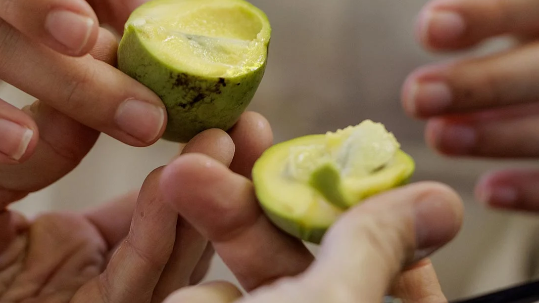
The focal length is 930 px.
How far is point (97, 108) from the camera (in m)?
0.305
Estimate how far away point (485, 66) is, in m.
0.363
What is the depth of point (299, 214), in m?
0.264
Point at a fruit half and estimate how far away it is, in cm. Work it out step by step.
Position in the image: (328, 176)
Edges: (259, 202), (398, 149)
Apparent span = sqrt((398 - 259)^2 + (202 - 149)^2) = 149 px
Real span ≈ 4.5 cm
Distance from the camera = focal length * real span / apparent span = 930 * 4.5 / 149 = 28.1 cm
